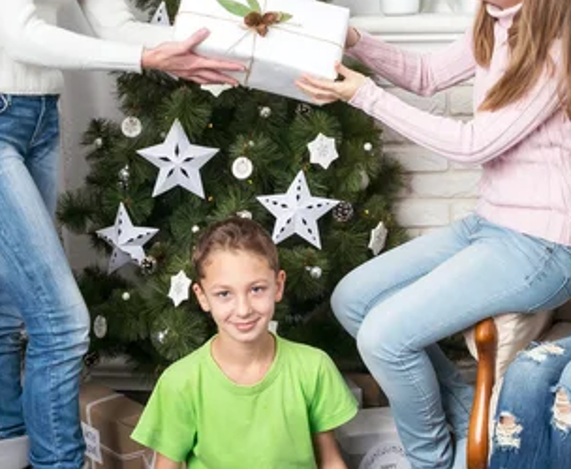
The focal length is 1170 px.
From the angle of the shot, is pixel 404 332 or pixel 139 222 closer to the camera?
pixel 404 332

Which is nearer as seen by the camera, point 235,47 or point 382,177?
point 235,47

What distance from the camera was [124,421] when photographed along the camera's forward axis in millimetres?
2819

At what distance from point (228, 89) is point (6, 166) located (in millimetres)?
661

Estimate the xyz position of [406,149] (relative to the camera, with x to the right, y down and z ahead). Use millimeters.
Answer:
(325, -229, 3117)

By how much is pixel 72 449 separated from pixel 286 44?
93 centimetres

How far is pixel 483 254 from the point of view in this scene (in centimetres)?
229

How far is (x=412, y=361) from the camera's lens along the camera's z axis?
7.54ft

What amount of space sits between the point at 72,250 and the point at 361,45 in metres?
1.26

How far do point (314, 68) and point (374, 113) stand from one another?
15cm

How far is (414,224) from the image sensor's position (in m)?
3.18

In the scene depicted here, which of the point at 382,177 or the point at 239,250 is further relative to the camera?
the point at 382,177

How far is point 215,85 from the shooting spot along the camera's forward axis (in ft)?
8.43

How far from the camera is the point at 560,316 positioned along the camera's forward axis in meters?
2.69

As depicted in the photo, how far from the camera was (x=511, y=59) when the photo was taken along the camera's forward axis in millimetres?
2231

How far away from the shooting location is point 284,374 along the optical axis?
2.26m

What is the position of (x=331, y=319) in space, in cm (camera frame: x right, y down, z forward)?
(12, 22, 300)

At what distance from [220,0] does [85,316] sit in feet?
2.27

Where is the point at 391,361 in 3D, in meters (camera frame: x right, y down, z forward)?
(0.21, 0.25, 2.30)

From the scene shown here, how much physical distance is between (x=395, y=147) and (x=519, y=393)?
116cm

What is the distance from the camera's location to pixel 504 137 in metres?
2.23
